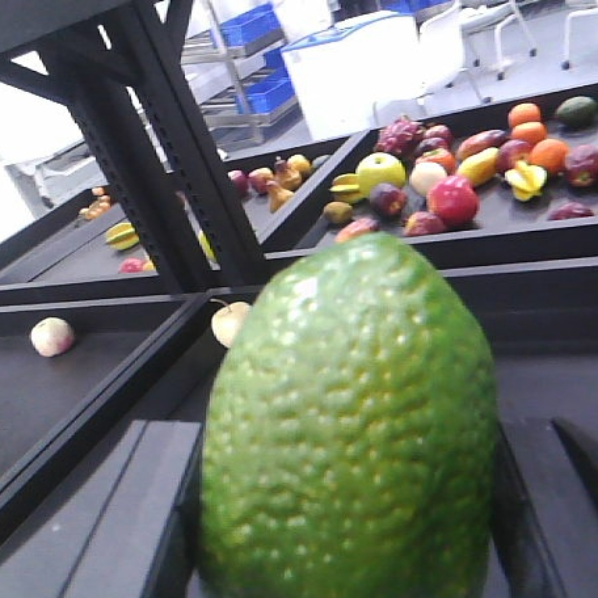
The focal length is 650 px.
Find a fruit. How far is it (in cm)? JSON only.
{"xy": [349, 434], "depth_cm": 10.2}
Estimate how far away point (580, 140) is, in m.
1.440
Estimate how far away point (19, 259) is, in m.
2.102
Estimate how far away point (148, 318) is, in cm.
129.9
